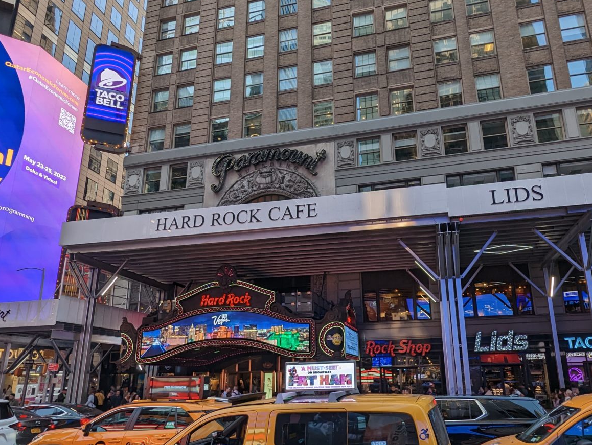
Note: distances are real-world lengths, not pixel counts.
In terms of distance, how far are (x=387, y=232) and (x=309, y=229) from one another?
10.1ft

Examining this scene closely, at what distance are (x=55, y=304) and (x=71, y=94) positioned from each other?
3409 centimetres

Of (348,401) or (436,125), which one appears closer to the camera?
(348,401)

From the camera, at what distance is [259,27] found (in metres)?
31.7

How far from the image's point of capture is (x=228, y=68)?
31289 millimetres

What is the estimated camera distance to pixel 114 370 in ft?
104

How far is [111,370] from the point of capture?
3153 centimetres

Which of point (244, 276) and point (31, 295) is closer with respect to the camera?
point (244, 276)

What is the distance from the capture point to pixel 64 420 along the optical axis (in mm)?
14292

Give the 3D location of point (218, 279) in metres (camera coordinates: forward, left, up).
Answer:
(21.17, 3.47, -2.65)

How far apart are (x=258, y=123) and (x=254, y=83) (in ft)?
9.97

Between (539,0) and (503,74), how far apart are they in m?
5.16

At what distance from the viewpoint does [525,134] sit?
75.0 ft

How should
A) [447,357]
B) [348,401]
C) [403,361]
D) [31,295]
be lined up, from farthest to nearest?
[31,295]
[403,361]
[447,357]
[348,401]

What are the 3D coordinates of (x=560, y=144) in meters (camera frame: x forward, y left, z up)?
(22.09, -13.16, 3.84)

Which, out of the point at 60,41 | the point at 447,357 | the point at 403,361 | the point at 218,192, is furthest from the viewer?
the point at 60,41

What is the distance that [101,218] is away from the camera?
21.7 meters

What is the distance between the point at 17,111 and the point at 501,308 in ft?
142

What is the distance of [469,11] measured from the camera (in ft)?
88.1

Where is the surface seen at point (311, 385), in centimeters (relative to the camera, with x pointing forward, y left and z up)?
(1736, -63, -632)

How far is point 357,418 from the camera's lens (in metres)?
5.29

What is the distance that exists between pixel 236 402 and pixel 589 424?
5.83m

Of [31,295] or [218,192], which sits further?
[31,295]
